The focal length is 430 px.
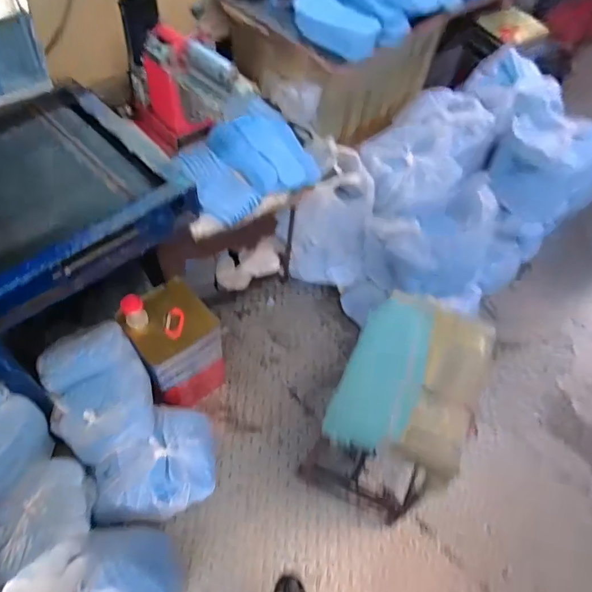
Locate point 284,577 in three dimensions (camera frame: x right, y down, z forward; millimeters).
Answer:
(-30, 785, 1101)

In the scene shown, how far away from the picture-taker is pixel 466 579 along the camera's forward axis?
1.173m

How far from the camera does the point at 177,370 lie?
1.206 meters

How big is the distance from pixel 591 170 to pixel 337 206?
83.9 centimetres

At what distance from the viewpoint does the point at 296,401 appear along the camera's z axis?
144.6 cm

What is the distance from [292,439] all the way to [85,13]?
1.321 metres

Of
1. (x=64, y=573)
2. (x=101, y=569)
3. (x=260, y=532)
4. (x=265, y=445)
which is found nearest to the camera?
(x=64, y=573)

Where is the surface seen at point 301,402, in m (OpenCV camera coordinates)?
(0.010, 0.365, 1.447)

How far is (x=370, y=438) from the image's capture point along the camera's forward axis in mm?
914

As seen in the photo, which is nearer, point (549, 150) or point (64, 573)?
point (64, 573)

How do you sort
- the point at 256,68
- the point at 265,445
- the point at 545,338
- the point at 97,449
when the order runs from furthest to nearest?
the point at 545,338 > the point at 256,68 > the point at 265,445 > the point at 97,449

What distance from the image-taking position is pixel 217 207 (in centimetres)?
106.5

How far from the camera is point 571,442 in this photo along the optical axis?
1459 millimetres

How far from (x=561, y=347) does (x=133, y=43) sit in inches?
64.12

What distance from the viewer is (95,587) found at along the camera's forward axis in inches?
32.46

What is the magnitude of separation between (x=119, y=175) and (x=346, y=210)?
0.768 m

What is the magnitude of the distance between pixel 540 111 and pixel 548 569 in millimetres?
1453

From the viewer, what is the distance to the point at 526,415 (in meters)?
1.492

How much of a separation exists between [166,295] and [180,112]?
1.518ft

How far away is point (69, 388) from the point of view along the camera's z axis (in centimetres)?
100.7

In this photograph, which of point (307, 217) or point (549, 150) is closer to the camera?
point (307, 217)

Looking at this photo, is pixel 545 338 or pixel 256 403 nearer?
pixel 256 403

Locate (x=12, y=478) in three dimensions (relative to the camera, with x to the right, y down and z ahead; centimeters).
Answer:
(-70.6, 44.9, 90.6)
